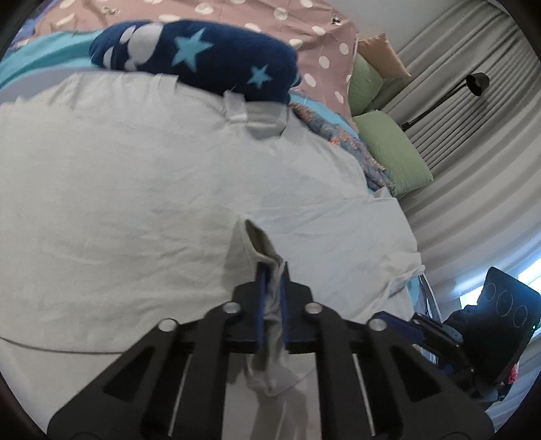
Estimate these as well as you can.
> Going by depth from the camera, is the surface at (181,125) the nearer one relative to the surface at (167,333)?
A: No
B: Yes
A
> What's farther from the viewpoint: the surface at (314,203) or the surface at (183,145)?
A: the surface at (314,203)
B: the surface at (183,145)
A
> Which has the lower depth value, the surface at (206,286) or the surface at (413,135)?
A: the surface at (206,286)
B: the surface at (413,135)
A
